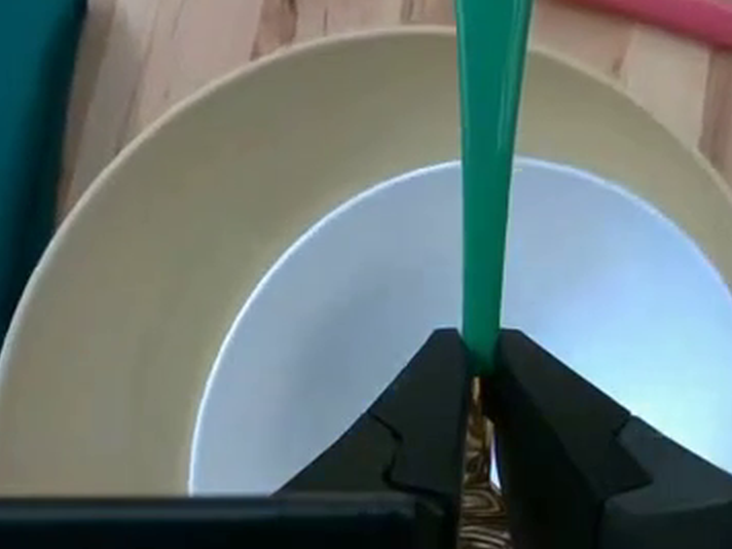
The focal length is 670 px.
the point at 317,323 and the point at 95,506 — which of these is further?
the point at 317,323

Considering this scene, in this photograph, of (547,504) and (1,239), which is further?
(1,239)

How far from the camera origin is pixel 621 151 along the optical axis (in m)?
0.229

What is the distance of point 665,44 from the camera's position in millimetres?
256

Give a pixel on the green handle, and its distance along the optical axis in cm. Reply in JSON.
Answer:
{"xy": [482, 336], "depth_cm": 10.0}

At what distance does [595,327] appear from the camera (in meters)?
0.215

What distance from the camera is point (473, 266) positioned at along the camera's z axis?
96 mm

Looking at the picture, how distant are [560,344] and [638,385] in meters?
0.029

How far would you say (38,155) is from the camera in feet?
0.680

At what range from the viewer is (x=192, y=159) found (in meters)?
0.195

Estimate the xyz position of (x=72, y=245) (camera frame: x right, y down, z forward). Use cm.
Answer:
(-7.7, -0.8, 18.4)

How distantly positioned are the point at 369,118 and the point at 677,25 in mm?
139

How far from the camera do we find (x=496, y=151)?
0.091 meters

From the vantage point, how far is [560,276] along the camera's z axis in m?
0.208

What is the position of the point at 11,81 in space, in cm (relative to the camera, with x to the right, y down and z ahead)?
(-10.5, -5.8, 20.6)

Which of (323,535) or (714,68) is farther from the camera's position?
(714,68)

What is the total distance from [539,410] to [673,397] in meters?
0.151

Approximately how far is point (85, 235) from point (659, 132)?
0.597 feet
